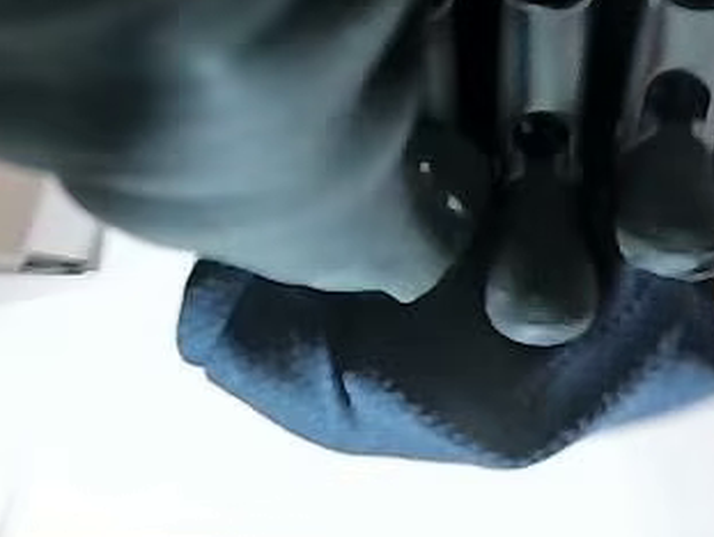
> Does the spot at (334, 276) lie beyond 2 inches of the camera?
Yes.
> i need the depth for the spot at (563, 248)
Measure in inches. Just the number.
3.7
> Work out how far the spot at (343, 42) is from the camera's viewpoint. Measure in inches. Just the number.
2.6
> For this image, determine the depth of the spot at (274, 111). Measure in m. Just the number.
0.066
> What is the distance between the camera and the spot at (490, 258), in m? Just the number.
0.096
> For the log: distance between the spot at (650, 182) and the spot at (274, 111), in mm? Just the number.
49
